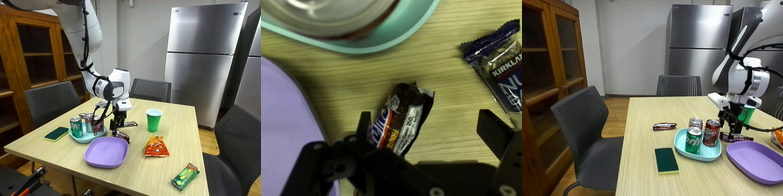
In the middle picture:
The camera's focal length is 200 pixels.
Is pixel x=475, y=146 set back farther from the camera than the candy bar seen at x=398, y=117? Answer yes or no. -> yes
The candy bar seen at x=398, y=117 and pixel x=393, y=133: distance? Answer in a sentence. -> The Euclidean distance from the candy bar seen at x=398, y=117 to pixel x=393, y=133 measures 1.3 centimeters.
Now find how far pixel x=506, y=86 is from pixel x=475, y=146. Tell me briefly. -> The Euclidean distance from pixel x=475, y=146 to pixel x=506, y=86 measures 6.6 centimeters.
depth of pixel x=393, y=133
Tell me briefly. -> From the lens, pixel x=393, y=133 is about 15.4 centimeters away.
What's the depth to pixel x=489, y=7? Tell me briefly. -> Judging by eye, pixel x=489, y=7 is 16.2 centimeters from the camera.
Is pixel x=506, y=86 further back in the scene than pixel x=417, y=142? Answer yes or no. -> no
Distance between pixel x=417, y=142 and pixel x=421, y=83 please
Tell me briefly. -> Going straight from pixel x=417, y=142 to pixel x=421, y=83 covers 5.7 centimeters.
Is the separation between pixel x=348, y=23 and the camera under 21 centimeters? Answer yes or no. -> yes
